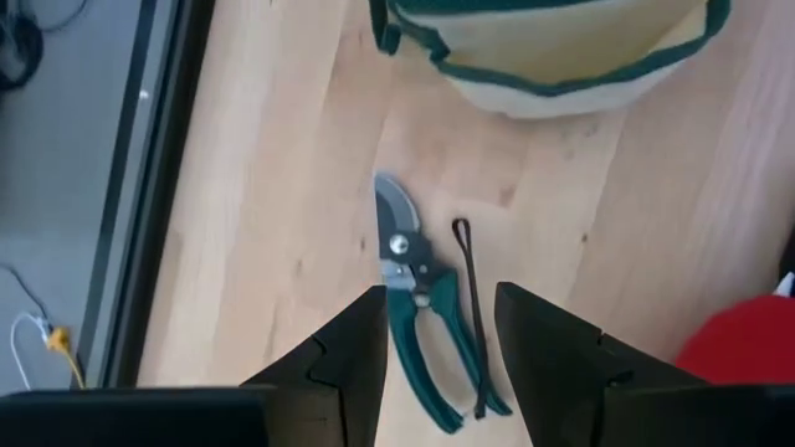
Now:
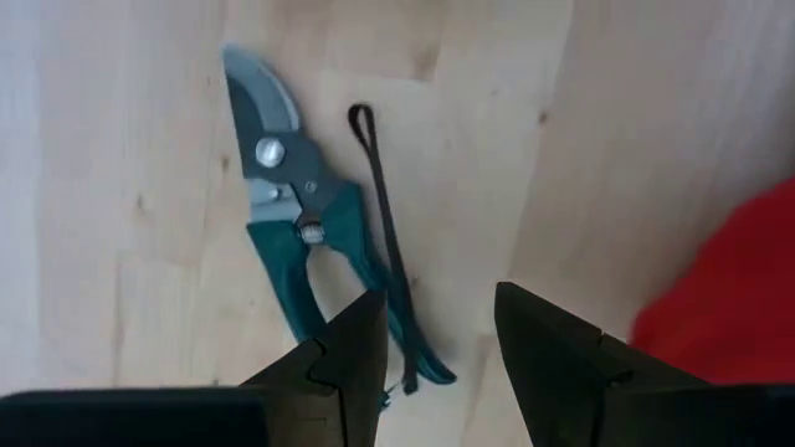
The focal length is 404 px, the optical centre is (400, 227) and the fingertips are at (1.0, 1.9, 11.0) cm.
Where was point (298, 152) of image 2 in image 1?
[416, 244]
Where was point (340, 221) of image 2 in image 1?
[441, 293]
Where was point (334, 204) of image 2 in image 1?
[438, 281]
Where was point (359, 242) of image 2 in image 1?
[452, 309]
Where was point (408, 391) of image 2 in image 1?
[477, 417]
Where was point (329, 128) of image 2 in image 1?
[438, 230]
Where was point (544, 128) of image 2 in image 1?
[585, 245]
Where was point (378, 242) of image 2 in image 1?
[466, 311]
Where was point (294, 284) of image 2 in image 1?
[407, 335]
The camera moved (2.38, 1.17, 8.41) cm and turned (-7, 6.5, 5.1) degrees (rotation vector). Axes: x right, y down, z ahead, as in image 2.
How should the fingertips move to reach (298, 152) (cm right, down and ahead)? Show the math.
Same point in image 1: (416, 244)
Lens distortion: small
Corrected for the turn = (416, 244) rotated by (7, -6.5, -5.1) degrees = (369, 195)
Shift in x = 369 - 298 = 71 px
Pixels from centre = 369 - 400 = -31 px
Depth = (focal length · move right - pixels from centre · move ahead) / shift = (404 · 2.38 - (-31) · 8.41) / 71 = (961.52 - (-260.71)) / 71 = 1222.23 / 71 = 17.2 cm
Right of the camera = (x - centre x) · depth / focal length = (298 - 400) · 17.2 / 404 = -4.3 cm
Down from the camera = (y - centre y) · depth / focal length = (152 - 227) · 17.2 / 404 = -3.2 cm
From the fingertips = (right, down, depth) - fingertips = (-4.3, -3.2, 17.2) - (1.0, 1.9, 11.0) = (-5.3, -5.1, 6.2) cm
Between the fingers? no
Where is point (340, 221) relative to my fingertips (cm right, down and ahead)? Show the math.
Same point in image 1: (441, 293)
Lens distortion: small
Corrected for the turn = (441, 293) rotated by (7, -6.5, -5.1) degrees = (398, 241)
Shift in x = 398 - 340 = 58 px
Pixels from centre = 398 - 400 = -2 px
Depth = (focal length · move right - pixels from centre · move ahead) / shift = (404 · 2.38 - (-2) · 8.41) / 58 = (961.52 - (-16.82)) / 58 = 978.34 / 58 = 16.9 cm
Right of the camera = (x - centre x) · depth / focal length = (340 - 400) · 16.9 / 404 = -2.5 cm
Down from the camera = (y - centre y) · depth / focal length = (221 - 227) · 16.9 / 404 = -0.3 cm
From the fingertips = (right, down, depth) - fingertips = (-2.5, -0.3, 16.9) - (1.0, 1.9, 11.0) = (-3.5, -2.2, 5.9) cm
Between the fingers? no
